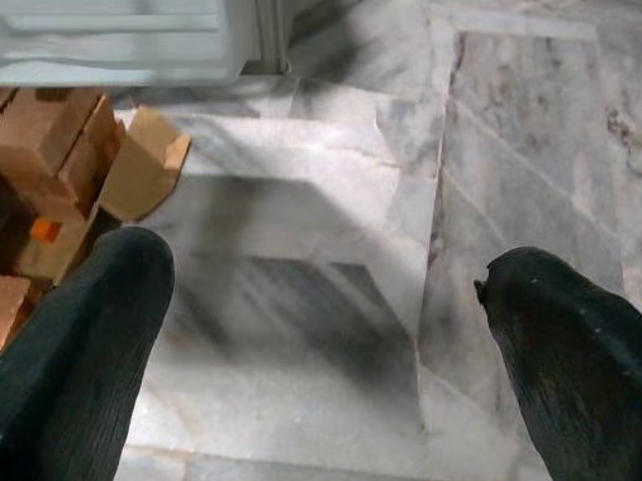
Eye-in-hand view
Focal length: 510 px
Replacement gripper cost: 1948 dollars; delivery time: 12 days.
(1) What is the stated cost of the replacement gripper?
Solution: The stated cost of the replacement gripper is 1948 dollars.
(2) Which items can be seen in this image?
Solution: Gripper fingers, blocks, cardboard, a pale plastic object, and a marble-patterned floor.
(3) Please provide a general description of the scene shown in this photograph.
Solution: The photograph looks down at a marble-patterned floor with grey veining and soft shadows. Reddish-brown blocks and a piece of cardboard lie at the left, and part of a pale plastic object is visible at the top. Two dark gripper fingers extend into the view from the lower left and lower right.
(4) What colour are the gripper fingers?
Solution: The gripper fingers are black.
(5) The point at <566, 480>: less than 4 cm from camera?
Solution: no
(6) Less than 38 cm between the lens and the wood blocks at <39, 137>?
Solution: no
